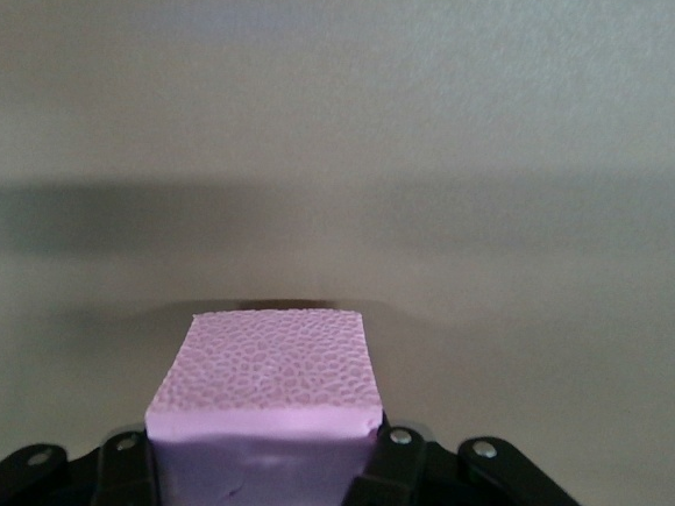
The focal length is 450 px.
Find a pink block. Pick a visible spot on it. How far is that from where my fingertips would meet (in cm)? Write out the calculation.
Where the fingertips would meet: at (275, 392), depth ≈ 16.4 cm
Pink block: at (264, 415), depth ≈ 10.8 cm
Ahead = object depth - fingertip depth = 10.8 - 16.4 = -5.6 cm
Right of the fingertips ≈ 0.1 cm
Down from the fingertips ≈ -1.5 cm
Distance = √(ahead² + right² + down²) = √((-5.6)² + 0.1² + (-1.5)²) = 5.8 cm
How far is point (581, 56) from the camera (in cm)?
16.2
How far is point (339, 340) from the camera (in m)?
0.141
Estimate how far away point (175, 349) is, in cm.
19.8
